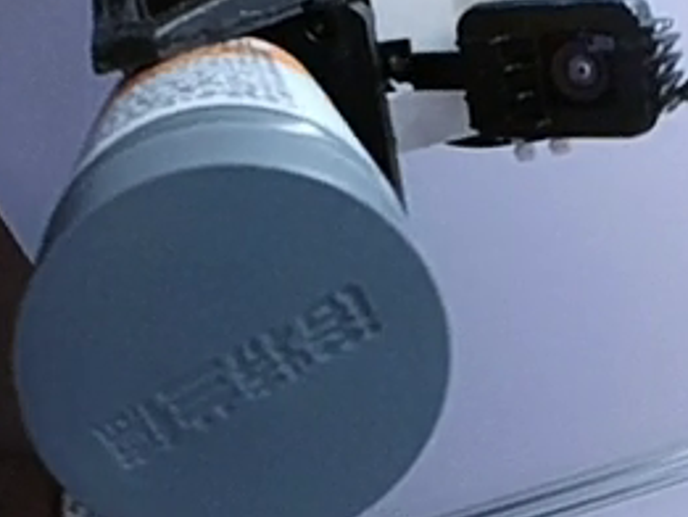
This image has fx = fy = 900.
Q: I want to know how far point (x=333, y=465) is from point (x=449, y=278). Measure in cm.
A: 71.7 centimetres
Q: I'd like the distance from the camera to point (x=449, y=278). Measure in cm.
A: 81.4 centimetres
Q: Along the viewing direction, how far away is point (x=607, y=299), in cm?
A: 82.4 centimetres
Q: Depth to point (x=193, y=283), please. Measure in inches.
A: 3.7 inches
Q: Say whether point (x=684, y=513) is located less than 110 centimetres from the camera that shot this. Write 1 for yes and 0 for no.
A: 1
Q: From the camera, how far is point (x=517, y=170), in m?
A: 0.753 metres
